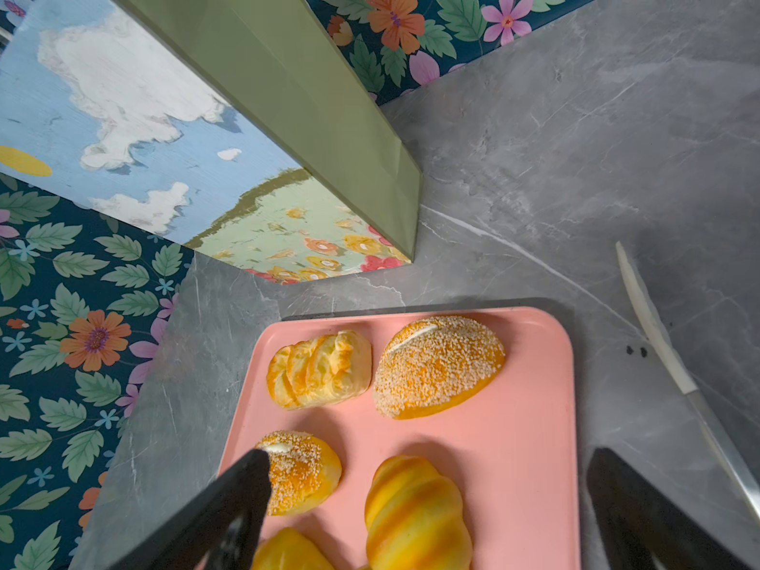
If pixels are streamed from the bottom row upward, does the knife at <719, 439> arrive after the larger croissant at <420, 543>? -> yes
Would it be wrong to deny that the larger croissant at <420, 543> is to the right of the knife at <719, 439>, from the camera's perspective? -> no
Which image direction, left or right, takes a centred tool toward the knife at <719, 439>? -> right
